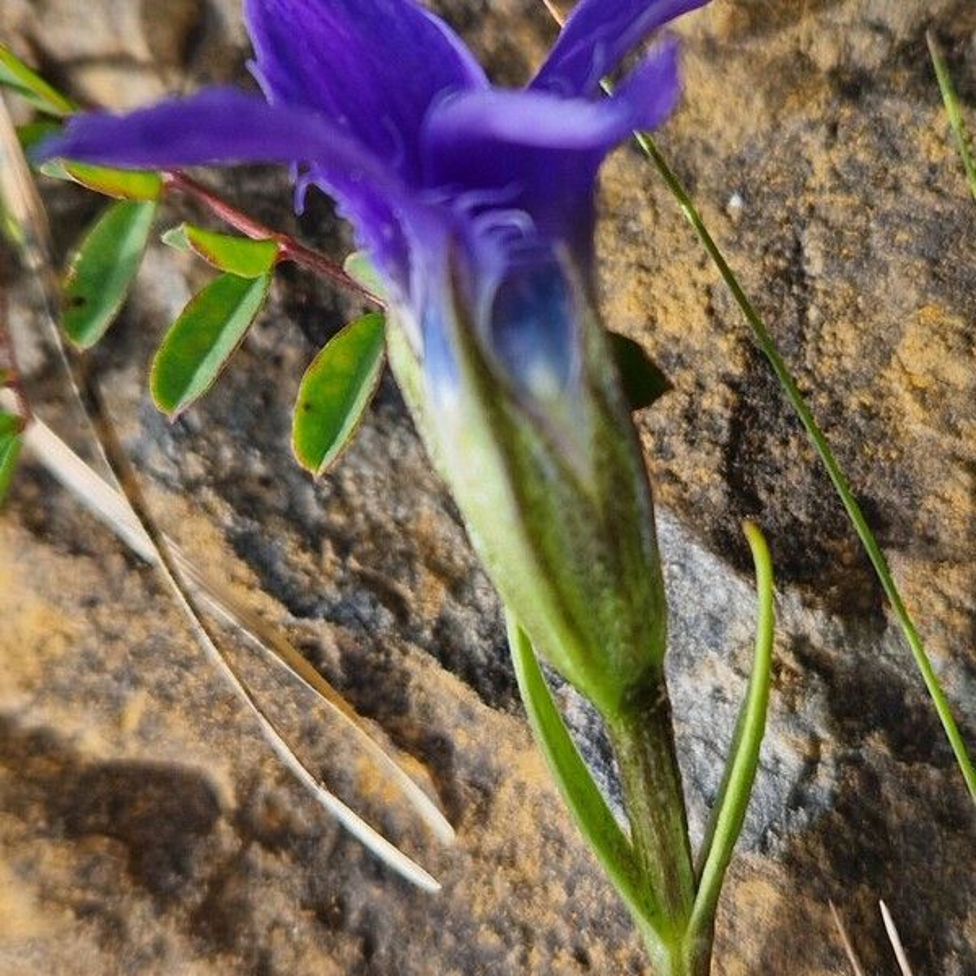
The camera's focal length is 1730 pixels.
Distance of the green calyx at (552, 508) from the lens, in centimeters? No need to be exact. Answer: I'd estimate 8cm.
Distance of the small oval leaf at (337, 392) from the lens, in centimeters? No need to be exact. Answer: I'd estimate 10cm.
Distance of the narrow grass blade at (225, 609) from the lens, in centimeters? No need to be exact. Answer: I'd estimate 11cm.
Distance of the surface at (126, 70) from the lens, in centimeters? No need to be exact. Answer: I'd estimate 12cm.
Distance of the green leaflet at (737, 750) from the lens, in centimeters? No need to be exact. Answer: I'd estimate 9cm.
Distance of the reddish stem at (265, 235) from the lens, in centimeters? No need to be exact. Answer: I'd estimate 10cm.
